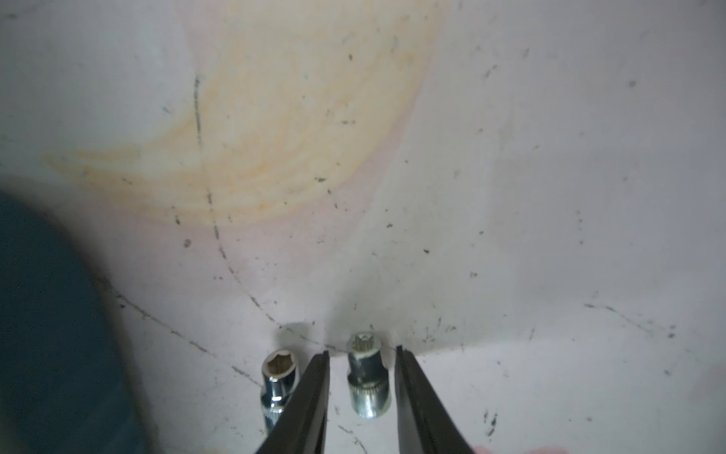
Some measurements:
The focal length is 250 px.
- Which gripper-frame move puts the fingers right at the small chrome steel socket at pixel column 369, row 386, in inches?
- 0.1 inches to the right, 0.1 inches down, 0.2 inches back.
